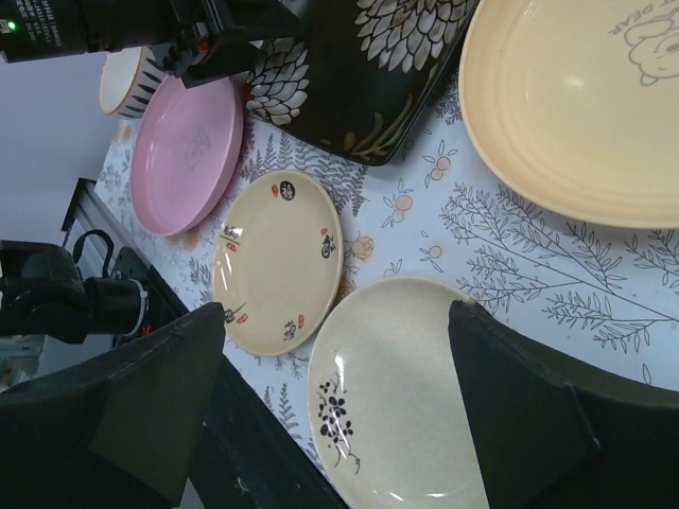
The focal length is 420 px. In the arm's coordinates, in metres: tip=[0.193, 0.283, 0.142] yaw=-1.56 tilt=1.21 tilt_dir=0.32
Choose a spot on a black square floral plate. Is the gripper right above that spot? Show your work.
Black square floral plate: pixel (347, 87)
Spot straight below the gripper: (471, 329)
Error right in the picture ≈ -0.078 m
Error up in the picture ≈ 0.186 m
Picture right, in the arm's axes = (cos(yaw), sin(yaw)) = (cos(-1.56), sin(-1.56)) = (0.011, -1.000)
Picture up, in the arm's axes = (-sin(yaw), cos(yaw)) = (1.000, 0.011)
Move = error right × picture right + error up × picture up = -0.078 × (0.011, -1.000) + 0.186 × (1.000, 0.011) = (0.185, 0.080) m
New position = tip + move = (0.193, 0.283) + (0.185, 0.080) = (0.378, 0.363) m
Length of the move = √(0.185² + 0.080²) = 0.202 m
Lined up (within 0.02 m)? 0.202 ≥ 0.02, so no
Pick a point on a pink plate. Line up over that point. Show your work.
Pink plate: pixel (187, 148)
Spot straight below the gripper: (471, 329)
Error right in the picture ≈ -0.309 m
Error up in the picture ≈ 0.210 m
Picture right, in the arm's axes = (cos(yaw), sin(yaw)) = (cos(-1.56), sin(-1.56)) = (0.011, -1.000)
Picture up, in the arm's axes = (-sin(yaw), cos(yaw)) = (1.000, 0.011)
Move = error right × picture right + error up × picture up = -0.309 × (0.011, -1.000) + 0.210 × (1.000, 0.011) = (0.207, 0.311) m
New position = tip + move = (0.193, 0.283) + (0.207, 0.311) = (0.400, 0.594) m
Length of the move = √(0.207² + 0.311²) = 0.374 m
Already lined up (within 0.02 m)? 0.374 ≥ 0.02, so no
